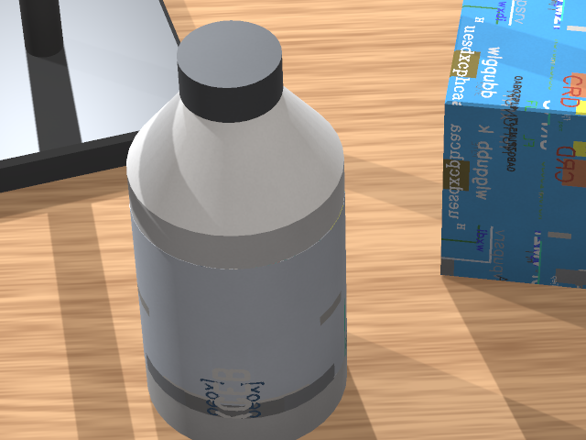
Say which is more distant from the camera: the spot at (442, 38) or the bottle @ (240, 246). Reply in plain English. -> The more distant is the spot at (442, 38).
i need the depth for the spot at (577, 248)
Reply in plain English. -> 31.1 inches or so.
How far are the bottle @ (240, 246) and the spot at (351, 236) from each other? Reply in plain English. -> Somewhere around 5.3 inches.
